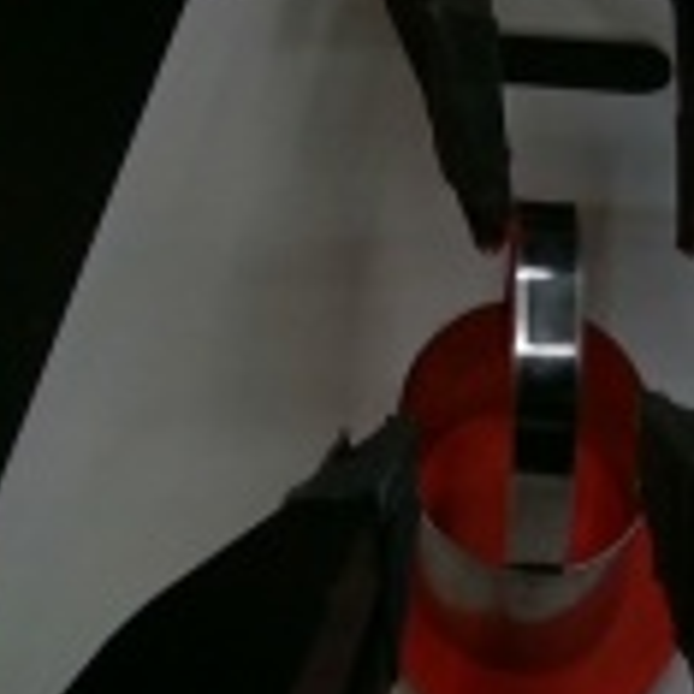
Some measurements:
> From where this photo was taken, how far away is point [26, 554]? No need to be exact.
I'd estimate 26 centimetres.
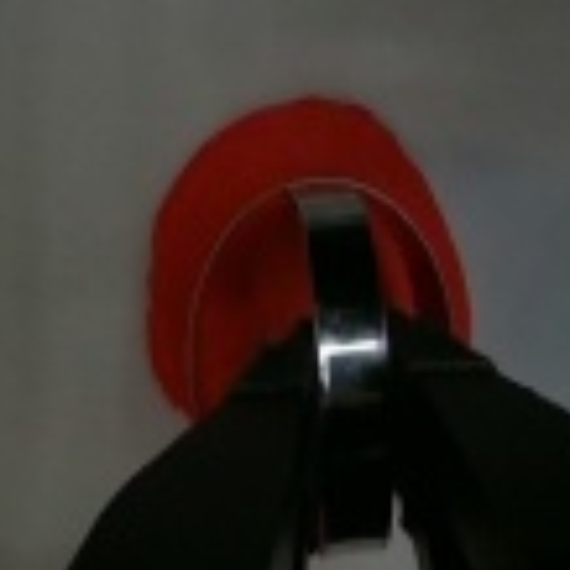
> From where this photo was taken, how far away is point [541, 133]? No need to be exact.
I'd estimate 24 centimetres.
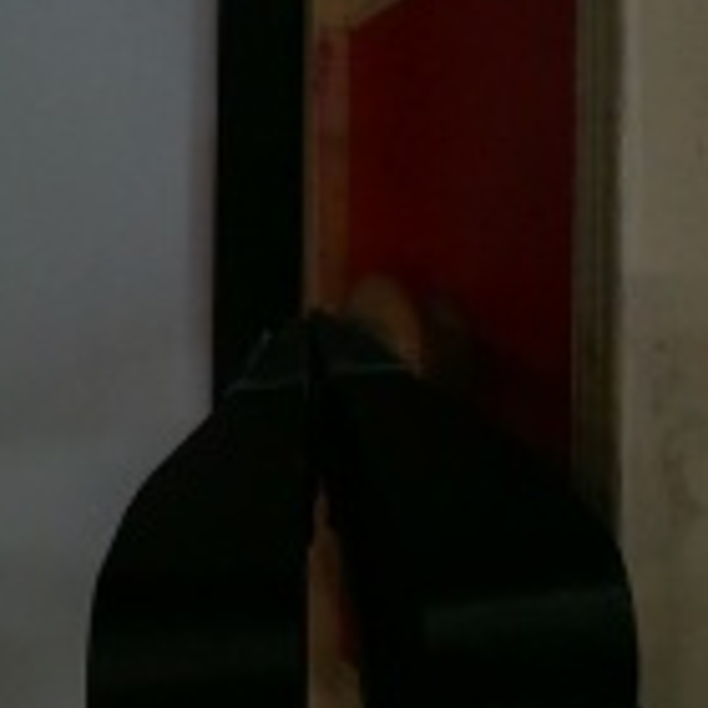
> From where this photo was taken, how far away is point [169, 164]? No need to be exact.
I'd estimate 20 centimetres.
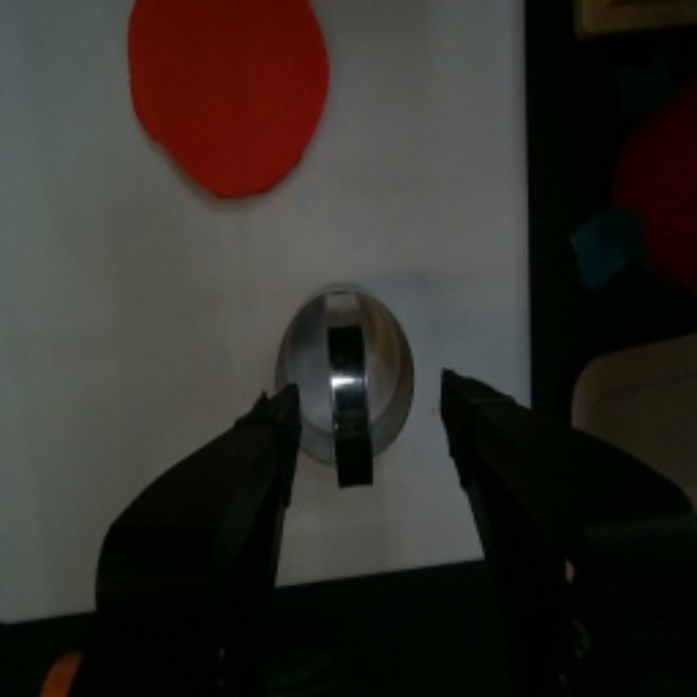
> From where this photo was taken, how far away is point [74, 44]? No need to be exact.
I'd estimate 20 centimetres.
